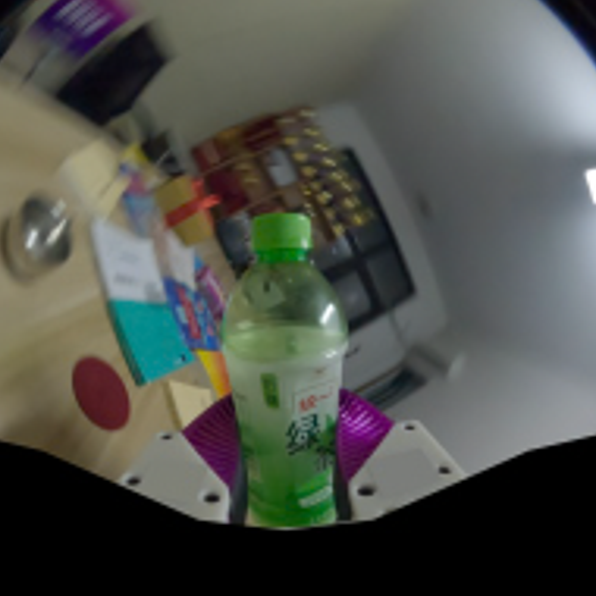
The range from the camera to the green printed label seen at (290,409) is 9.7 centimetres.
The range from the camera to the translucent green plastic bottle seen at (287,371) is 9.3 centimetres.
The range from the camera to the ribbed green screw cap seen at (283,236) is 10.2 centimetres.
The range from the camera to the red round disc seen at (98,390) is 22.7 centimetres.
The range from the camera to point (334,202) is 319.1 centimetres.
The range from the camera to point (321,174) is 310.4 centimetres.
